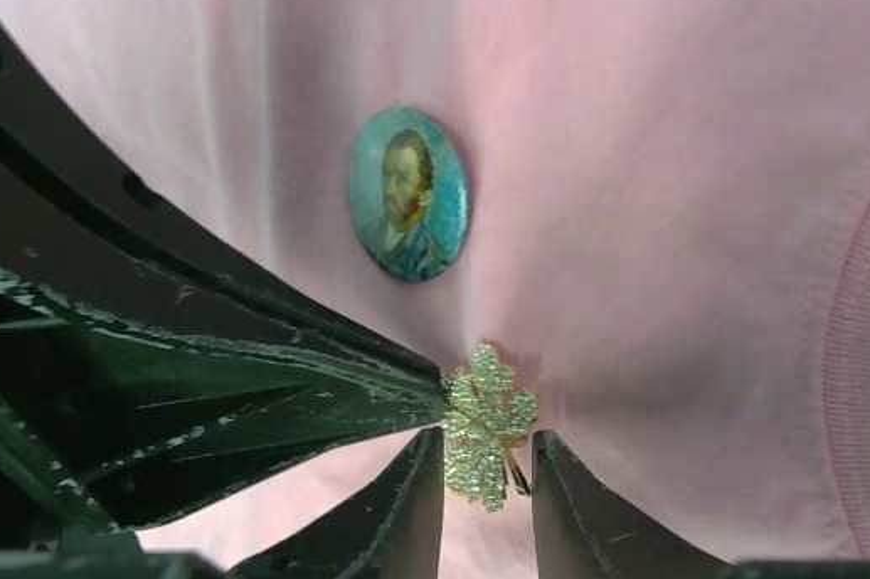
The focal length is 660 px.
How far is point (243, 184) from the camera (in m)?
0.203
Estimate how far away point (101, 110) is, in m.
0.245
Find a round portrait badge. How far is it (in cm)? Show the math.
Position in the image: (408, 187)
Opposite edges: (408, 108), (408, 280)
Size in pixels = 280 − 108 = 172 px
Real size ≈ 4.1 cm
Depth = focal length × real size / size in pixels = 660 × 4.1 / 172 = 15.7 cm
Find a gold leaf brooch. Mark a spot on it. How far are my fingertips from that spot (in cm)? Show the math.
Where the fingertips would meet: pixel (486, 443), depth ≈ 14.9 cm
Gold leaf brooch: pixel (490, 416), depth ≈ 15.6 cm
Ahead = object depth − fingertip depth = 15.6 − 14.9 = 0.7 cm
Right of the fingertips ≈ 0.1 cm
Down from the fingertips ≈ -0.6 cm
Distance = √(ahead² + right² + down²) = √(0.7² + 0.1² + (-0.6)²) = 0.9 cm
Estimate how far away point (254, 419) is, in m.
0.144
